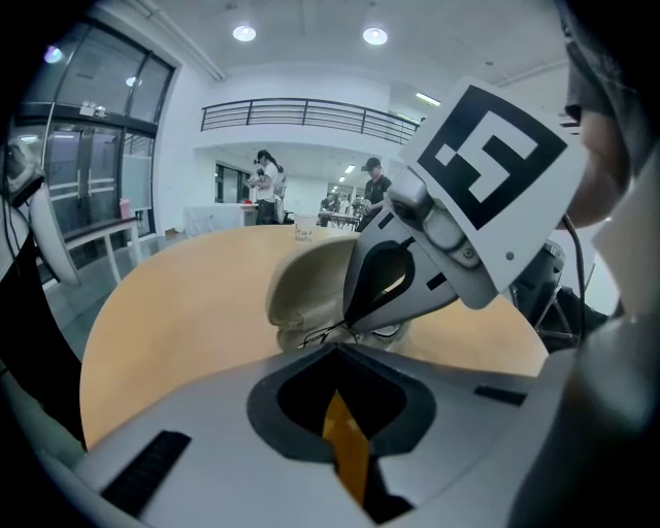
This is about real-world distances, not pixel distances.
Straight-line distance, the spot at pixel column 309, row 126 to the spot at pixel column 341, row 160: 123.5 centimeters.
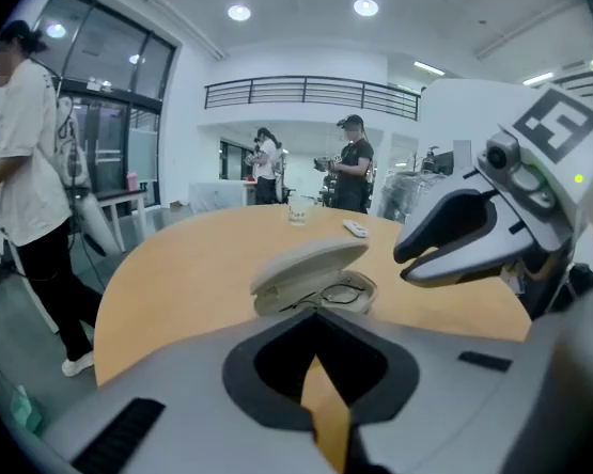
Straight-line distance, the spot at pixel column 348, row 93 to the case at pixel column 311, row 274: 443.9 centimeters.
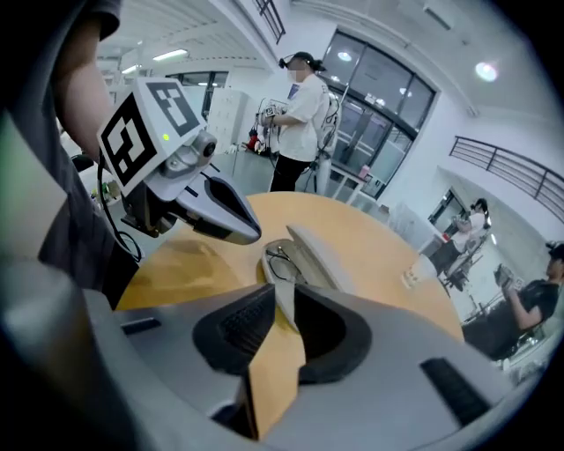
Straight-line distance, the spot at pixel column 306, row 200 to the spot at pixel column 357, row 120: 416.4 centimeters.
